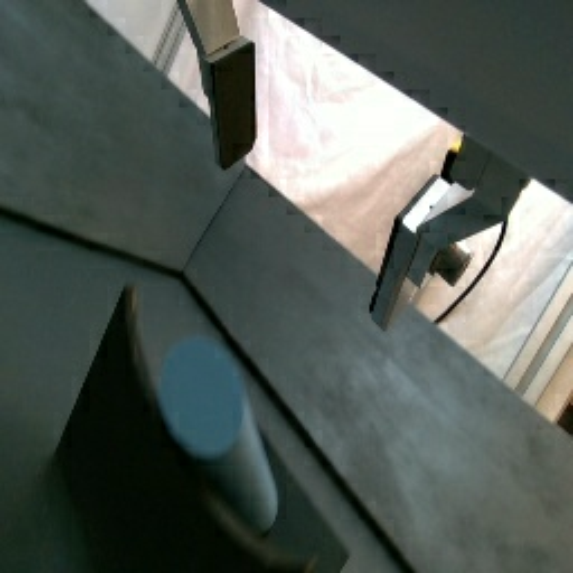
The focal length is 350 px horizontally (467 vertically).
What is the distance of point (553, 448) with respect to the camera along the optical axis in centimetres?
34.3

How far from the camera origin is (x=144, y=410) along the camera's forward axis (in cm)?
14.4

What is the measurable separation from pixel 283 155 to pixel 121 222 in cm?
37.0

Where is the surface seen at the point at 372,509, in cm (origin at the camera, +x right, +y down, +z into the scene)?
(8.3, 14.7, 30.9)

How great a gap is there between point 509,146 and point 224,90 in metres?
0.103

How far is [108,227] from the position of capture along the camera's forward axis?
378mm

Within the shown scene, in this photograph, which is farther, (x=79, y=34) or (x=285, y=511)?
(x=79, y=34)

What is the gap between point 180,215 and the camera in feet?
1.541

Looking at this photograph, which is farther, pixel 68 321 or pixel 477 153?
pixel 68 321

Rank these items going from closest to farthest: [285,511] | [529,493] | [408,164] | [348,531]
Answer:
[285,511], [348,531], [529,493], [408,164]

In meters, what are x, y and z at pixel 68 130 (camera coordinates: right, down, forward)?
(-0.213, -0.120, 0.350)

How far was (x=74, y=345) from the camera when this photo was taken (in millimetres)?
240

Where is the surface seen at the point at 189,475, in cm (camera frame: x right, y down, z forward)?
(-3.3, 5.2, 12.8)

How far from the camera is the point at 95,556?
0.488 ft

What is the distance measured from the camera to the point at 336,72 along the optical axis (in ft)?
2.158

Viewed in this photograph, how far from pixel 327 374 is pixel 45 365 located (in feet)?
0.860

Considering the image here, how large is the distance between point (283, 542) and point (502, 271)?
44.0 cm

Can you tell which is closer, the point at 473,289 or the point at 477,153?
the point at 477,153

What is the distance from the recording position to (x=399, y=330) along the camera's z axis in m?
0.420

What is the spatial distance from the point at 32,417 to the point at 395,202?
517mm

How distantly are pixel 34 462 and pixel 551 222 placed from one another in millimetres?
581

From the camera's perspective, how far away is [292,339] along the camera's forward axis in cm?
40.9

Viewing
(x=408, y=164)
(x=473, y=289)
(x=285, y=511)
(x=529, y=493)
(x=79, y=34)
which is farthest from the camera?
(x=408, y=164)
